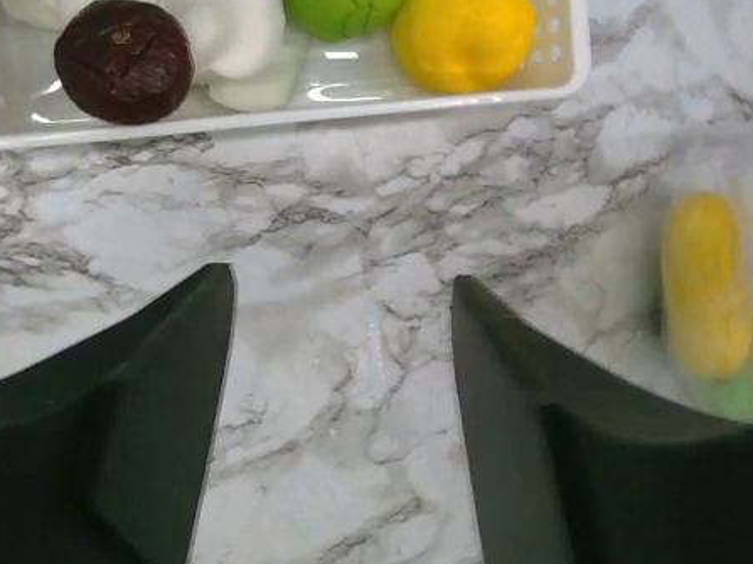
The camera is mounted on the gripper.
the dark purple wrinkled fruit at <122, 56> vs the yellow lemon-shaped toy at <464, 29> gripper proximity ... the dark purple wrinkled fruit
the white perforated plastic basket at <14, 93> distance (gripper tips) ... 9.9 inches
